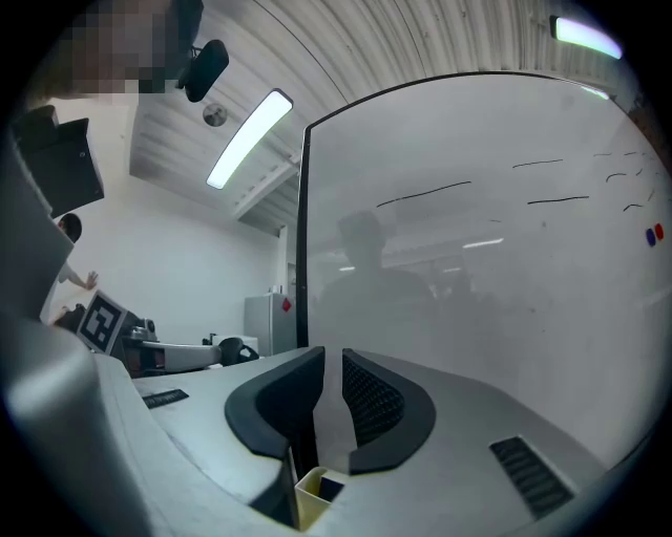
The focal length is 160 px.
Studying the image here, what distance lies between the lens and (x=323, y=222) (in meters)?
0.24

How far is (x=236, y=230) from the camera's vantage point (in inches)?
91.76

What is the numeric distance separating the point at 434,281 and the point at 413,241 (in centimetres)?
5.2

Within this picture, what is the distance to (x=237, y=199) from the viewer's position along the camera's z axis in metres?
2.19

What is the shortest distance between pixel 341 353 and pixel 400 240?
15.5 centimetres

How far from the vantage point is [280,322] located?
78.26 inches

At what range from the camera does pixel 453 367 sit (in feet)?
0.40

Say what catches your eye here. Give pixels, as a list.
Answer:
- box (312, 494)

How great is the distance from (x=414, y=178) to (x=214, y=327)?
2571mm

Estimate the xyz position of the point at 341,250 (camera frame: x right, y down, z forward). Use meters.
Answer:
(0.007, -0.022, 0.217)

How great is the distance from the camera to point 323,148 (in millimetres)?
307

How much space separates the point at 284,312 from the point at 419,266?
2150 millimetres

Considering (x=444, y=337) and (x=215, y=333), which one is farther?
(x=215, y=333)

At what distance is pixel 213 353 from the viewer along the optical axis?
0.16m

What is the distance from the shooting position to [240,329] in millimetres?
2070

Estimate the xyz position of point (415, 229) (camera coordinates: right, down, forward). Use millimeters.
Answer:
(94, -44, 176)

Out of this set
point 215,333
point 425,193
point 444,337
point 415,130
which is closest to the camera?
point 444,337

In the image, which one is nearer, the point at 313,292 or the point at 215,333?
the point at 313,292
